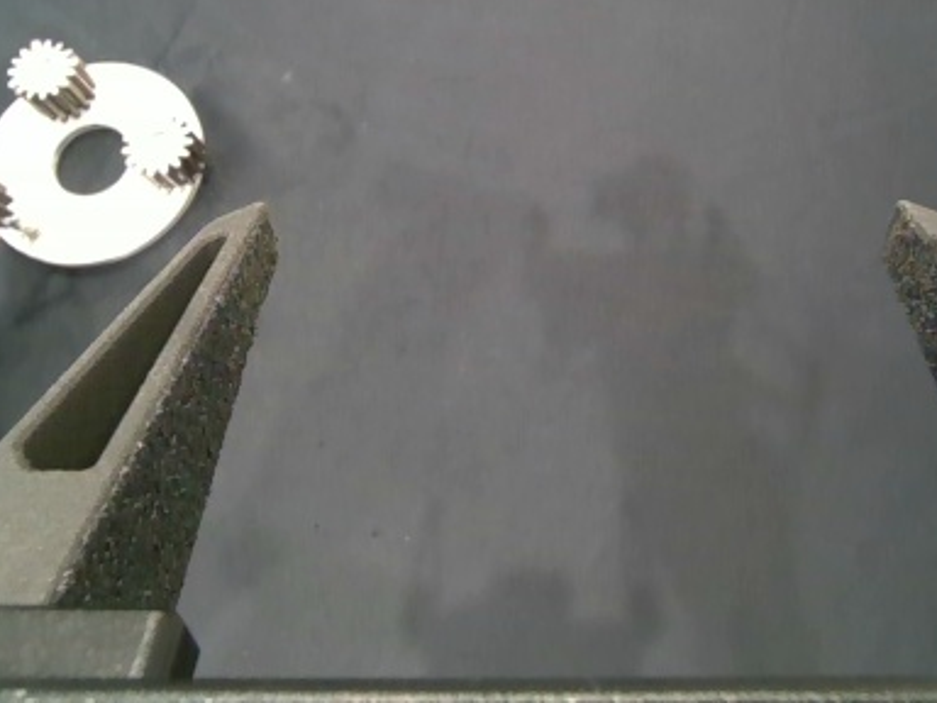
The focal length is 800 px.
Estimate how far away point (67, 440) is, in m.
0.085
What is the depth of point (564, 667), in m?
0.409
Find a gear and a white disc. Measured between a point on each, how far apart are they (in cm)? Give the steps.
Gear: at (47, 79), depth ≈ 47.8 cm
White disc: at (81, 228), depth ≈ 48.3 cm
Gap in the image plane ≈ 9.2 cm
Depth gap = 48.3 - 47.8 = 0.5 cm
Distance = √(gap in the image plane² + depth gap²) = √(9.2² + 0.5²) = 9.2 cm
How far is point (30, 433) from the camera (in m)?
0.082
